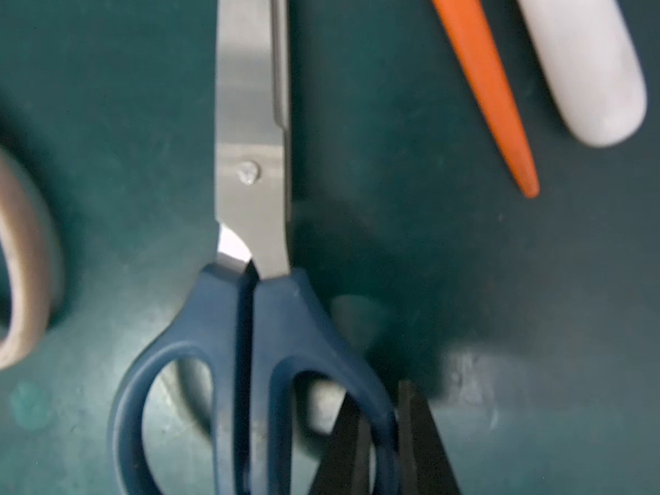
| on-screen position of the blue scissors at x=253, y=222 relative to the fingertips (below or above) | Above |
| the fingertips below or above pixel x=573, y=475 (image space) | Above |
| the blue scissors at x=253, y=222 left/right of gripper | Left |
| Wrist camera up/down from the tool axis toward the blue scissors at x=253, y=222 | Up |
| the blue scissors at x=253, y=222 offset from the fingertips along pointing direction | 1 cm |
